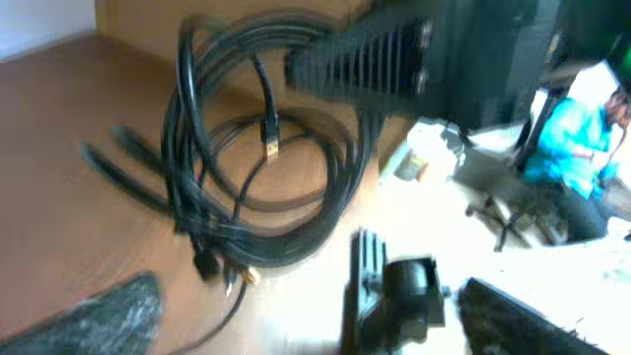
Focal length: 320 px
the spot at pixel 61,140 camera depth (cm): 51.6
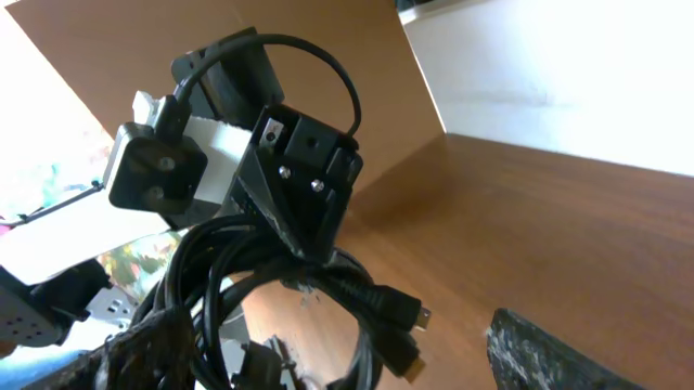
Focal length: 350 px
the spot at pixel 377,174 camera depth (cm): 111.4
